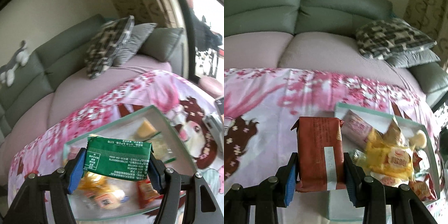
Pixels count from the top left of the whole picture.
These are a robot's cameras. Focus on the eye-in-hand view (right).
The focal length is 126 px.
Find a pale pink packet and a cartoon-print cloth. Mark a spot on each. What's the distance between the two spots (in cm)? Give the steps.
Pale pink packet: at (357, 129), depth ~ 22.7 cm
Cartoon-print cloth: at (241, 114), depth ~ 24.7 cm
Gap in the image plane ~ 25.0 cm
Depth gap = 24.7 - 22.7 = 2.0 cm
Total distance = sqrt(gap in the image plane**2 + depth gap**2) = sqrt(25.0**2 + 2.0**2) = 25.1 cm
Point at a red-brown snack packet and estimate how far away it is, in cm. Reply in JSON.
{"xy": [320, 152], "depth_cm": 10.2}
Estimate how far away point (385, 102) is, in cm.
34.9
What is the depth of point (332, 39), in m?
0.599
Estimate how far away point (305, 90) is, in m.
0.318
